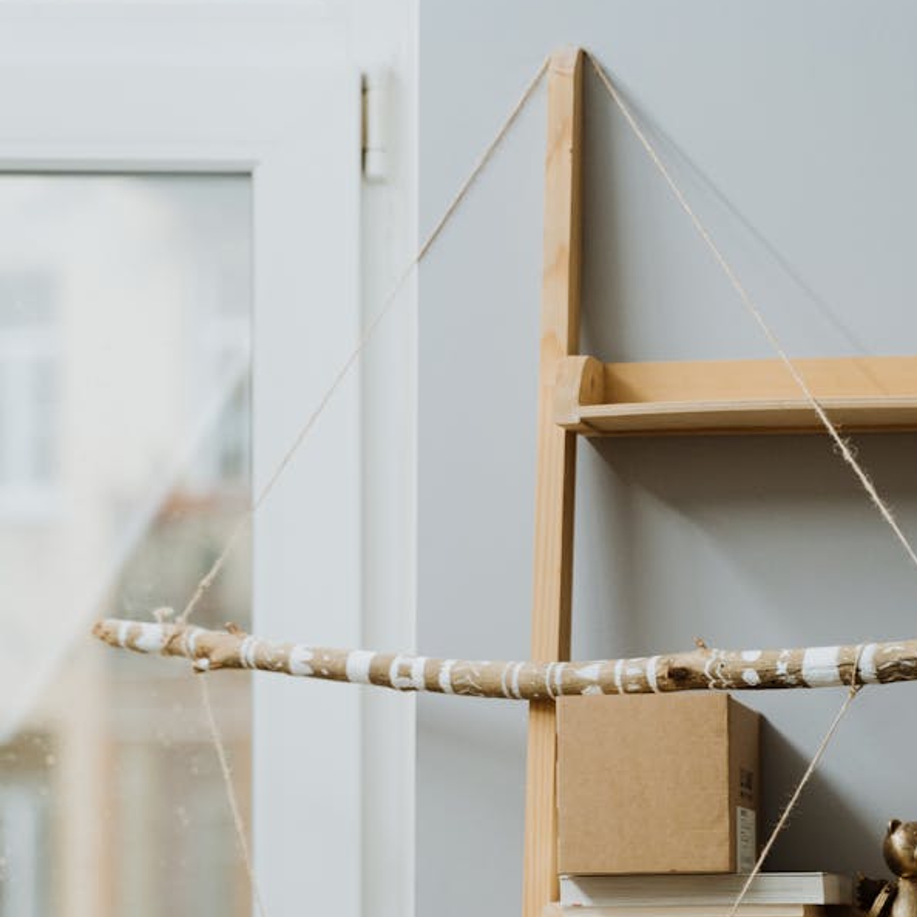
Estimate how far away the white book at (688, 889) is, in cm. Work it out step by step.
Endpoints: (560, 889), (853, 889)
Real size ~ 17.2 cm
Apparent size = 853 - 560 = 293 px
Focal length ~ 4230 px
Distance = focal length * real size / apparent size = 4230 * 17.2 / 293 = 248.3 cm
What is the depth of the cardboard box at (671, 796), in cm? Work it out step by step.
Endpoints: (556, 785), (759, 785)
Real size ~ 11.8 cm
Apparent size = 759 - 556 = 203 px
Distance = focal length * real size / apparent size = 4230 * 11.8 / 203 = 245.9 cm
